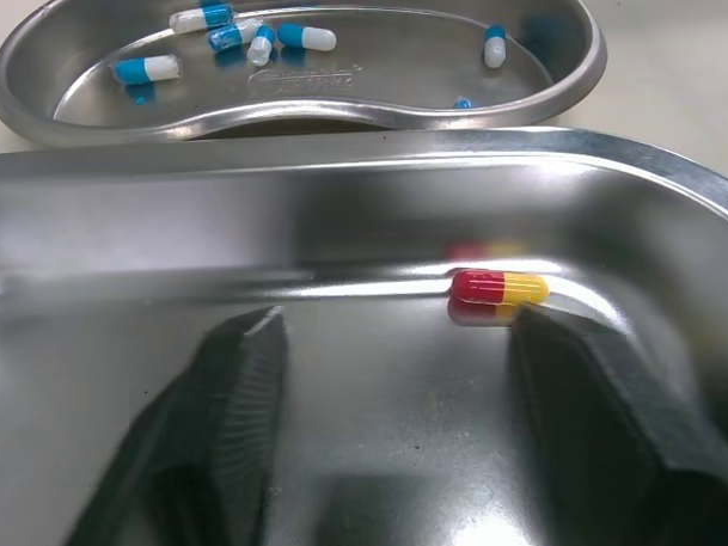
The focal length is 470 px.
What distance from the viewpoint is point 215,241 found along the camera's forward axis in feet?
0.36

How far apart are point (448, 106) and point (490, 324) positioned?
8.2 centimetres

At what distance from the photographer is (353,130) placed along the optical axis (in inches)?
4.73

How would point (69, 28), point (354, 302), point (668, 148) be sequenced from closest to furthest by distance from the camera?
1. point (354, 302)
2. point (668, 148)
3. point (69, 28)

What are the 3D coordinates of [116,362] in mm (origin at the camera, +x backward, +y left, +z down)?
(-103, 55, 20)

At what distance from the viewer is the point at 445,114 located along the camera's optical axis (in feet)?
0.38

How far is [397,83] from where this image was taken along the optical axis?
0.17m

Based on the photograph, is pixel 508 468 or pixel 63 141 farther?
pixel 63 141

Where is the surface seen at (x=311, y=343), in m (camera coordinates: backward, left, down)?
(-0.105, 0.012, 0.016)

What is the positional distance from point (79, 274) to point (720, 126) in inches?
7.31

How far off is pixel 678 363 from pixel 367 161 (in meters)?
0.07

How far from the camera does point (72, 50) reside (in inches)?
6.24

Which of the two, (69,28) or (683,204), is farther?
(69,28)

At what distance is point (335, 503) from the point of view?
0.08 metres

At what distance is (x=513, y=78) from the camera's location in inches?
6.26

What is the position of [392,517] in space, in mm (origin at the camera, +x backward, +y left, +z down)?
(-82, -5, 43)

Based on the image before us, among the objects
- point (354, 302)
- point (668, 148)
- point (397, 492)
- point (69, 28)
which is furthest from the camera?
point (69, 28)

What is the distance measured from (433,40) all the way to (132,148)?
0.12m

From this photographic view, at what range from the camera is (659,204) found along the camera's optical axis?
0.10m

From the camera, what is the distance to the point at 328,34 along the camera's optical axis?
0.569 feet

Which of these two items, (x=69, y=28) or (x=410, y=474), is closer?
(x=410, y=474)

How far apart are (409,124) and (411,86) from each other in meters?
0.06

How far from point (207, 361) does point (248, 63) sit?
0.14m
